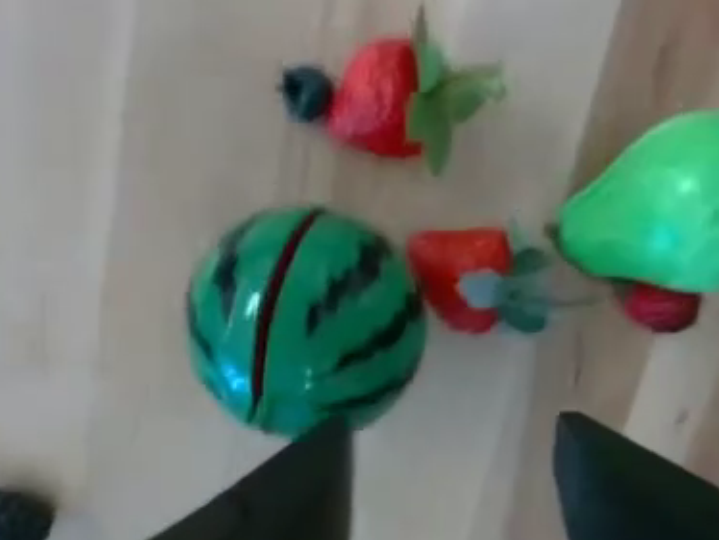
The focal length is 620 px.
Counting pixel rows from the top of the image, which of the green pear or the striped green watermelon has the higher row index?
The striped green watermelon.
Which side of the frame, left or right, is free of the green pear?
Left.
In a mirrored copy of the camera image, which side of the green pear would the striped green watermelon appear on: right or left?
Right.
